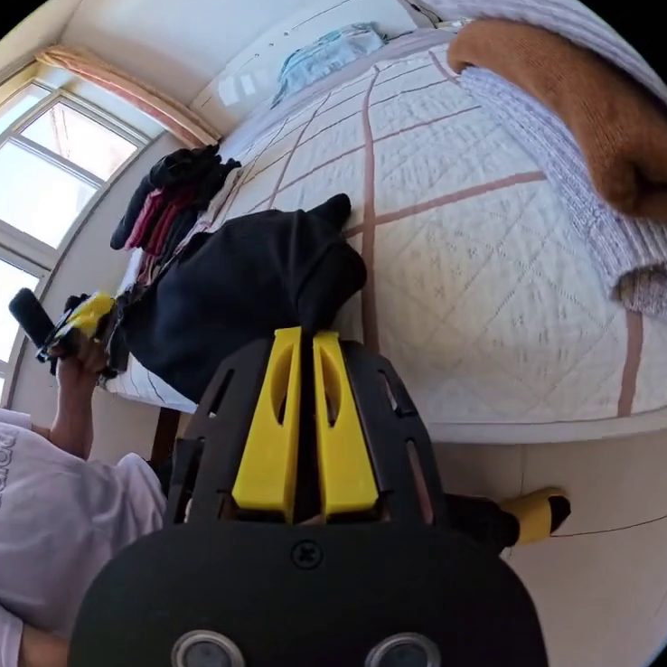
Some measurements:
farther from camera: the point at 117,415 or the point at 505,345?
the point at 117,415
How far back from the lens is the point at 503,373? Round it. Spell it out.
fifteen centimetres
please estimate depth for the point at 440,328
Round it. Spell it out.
seventeen centimetres
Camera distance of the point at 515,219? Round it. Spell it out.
fifteen centimetres
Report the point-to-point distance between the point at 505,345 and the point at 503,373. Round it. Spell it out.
two centimetres
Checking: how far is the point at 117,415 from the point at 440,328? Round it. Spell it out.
one hundred eighty-two centimetres
